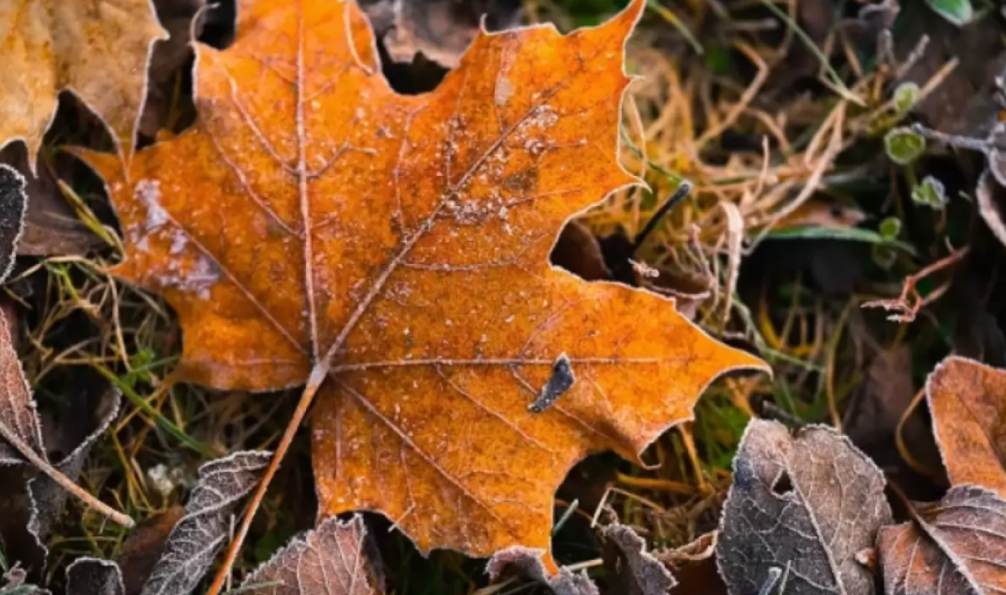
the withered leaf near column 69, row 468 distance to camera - 10 in.
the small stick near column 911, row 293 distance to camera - 11 in.
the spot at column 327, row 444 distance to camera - 10 in.
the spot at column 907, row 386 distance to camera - 11 in.
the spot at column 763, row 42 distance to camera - 12 in.
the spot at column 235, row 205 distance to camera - 10 in.
